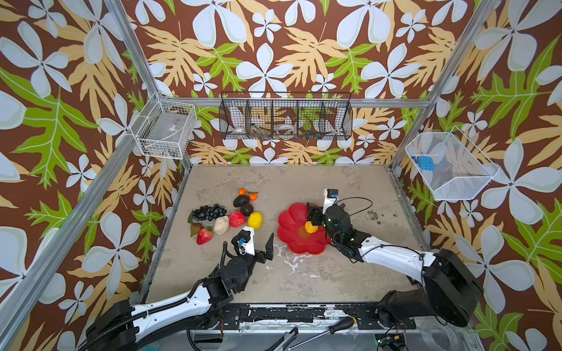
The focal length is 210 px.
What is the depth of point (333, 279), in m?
0.84
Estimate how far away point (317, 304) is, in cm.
79.7
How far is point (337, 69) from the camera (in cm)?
85.6
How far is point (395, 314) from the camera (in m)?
0.63
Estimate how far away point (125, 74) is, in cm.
75.6
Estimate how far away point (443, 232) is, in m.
0.88
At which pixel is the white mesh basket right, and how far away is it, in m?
(460, 172), 0.793 m
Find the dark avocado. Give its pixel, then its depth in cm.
(238, 200), 102.1 cm
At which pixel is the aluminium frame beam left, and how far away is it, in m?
(106, 179), 0.624 m
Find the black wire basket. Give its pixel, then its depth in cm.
(329, 114), 98.1 cm
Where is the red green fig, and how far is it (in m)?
(195, 227), 0.935 m
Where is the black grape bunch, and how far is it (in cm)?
(205, 213), 97.4 cm
